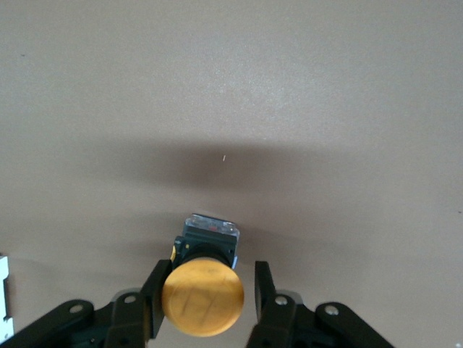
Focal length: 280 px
what's the side-to-side gap from the fingers to the yellow button seen at (203, 297) Answer: left by 0.003m
How far from the camera would you say the yellow button seen at (203, 297) is? Answer: 0.127m
